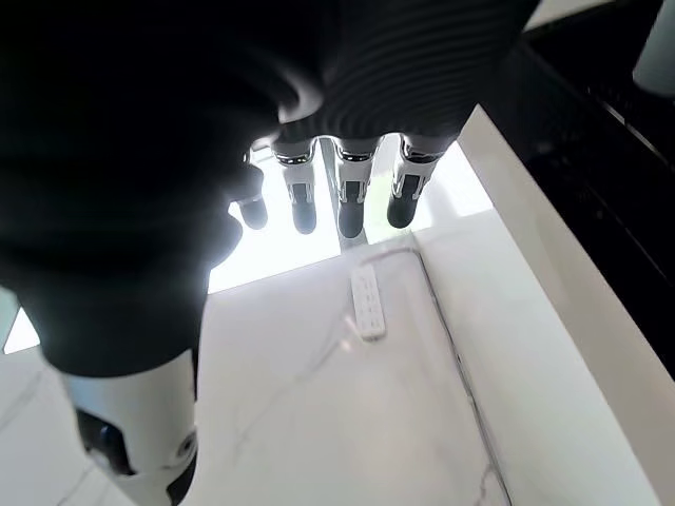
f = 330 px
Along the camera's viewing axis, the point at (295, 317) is 95 centimeters out.
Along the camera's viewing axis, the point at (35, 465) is 78 centimeters out.
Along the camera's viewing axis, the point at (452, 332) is 81 centimeters out.
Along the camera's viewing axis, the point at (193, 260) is 6 centimeters out.
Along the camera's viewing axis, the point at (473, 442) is 69 centimeters out.
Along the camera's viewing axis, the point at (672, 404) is 22 centimeters out.
